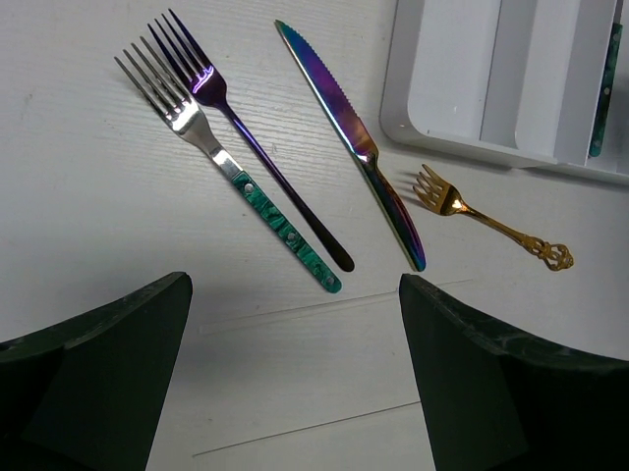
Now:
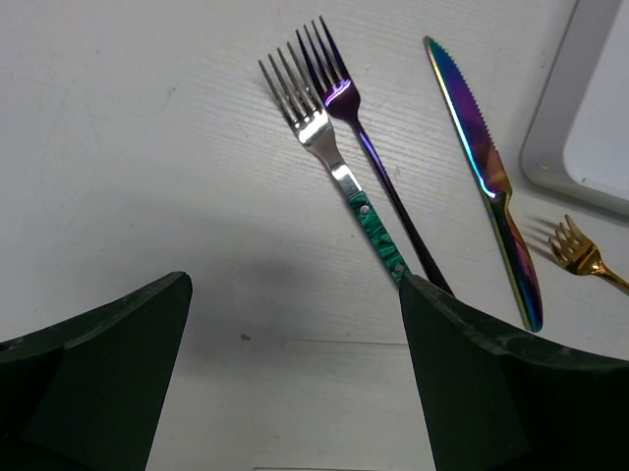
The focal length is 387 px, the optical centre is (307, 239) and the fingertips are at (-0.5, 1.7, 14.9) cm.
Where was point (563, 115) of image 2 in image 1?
[404, 78]
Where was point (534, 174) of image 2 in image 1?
[393, 133]
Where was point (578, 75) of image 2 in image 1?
[409, 42]
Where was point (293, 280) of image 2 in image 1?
[195, 266]
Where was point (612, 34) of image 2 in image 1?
[428, 7]
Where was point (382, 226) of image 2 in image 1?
[269, 200]
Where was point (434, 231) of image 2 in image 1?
[318, 197]
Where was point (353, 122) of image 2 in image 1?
[223, 107]
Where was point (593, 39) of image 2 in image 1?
[415, 12]
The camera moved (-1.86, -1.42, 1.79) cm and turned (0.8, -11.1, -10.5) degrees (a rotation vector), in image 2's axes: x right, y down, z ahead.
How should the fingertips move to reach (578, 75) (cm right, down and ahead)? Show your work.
Match in image 1: (409, 42)
Lens distortion: small
Without the rotation = (409, 42) rotated by (-0.8, 11.1, 10.5) degrees = (531, 63)
Shift in x = 531 - 578 = -47 px
Pixels from centre = 531 - 307 = 224 px
Depth = (focal length * move right - pixels from centre * move ahead) / shift = (387 * (-1.86) - 224 * 1.79) / (-47) = (-719.82 - 400.96) / (-47) = -1120.78 / (-47) = 23.8 cm
Right of the camera ≈ 16.9 cm
Down from the camera ≈ -10.3 cm
Offset = (right, down, depth) - fingertips = (16.9, -10.3, 23.8) - (-0.5, 1.7, 14.9) = (17.4, -12.0, 8.9) cm
Between the fingers? no
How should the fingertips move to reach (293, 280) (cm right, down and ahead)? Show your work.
Match in image 1: (195, 266)
Lens distortion: small
Without the rotation = (195, 266) rotated by (-0.8, 11.1, 10.5) degrees = (269, 257)
Shift in x = 269 - 293 = -24 px
Pixels from centre = 269 - 307 = -38 px
Depth = (focal length * move right - pixels from centre * move ahead) / shift = (387 * (-1.86) - (-38) * 1.79) / (-24) = (-719.82 - (-68.02)) / (-24) = -651.8 / (-24) = 27.2 cm
Right of the camera = (x - centre x) * depth / focal length = (293 - 307) * 27.2 / 387 = -1.0 cm
Down from the camera = (y - centre y) * depth / focal length = (280 - 239) * 27.2 / 387 = 2.9 cm
Offset = (right, down, depth) - fingertips = (-1.0, 2.9, 27.2) - (-0.5, 1.7, 14.9) = (-0.5, 1.2, 12.3) cm
Between the fingers? no
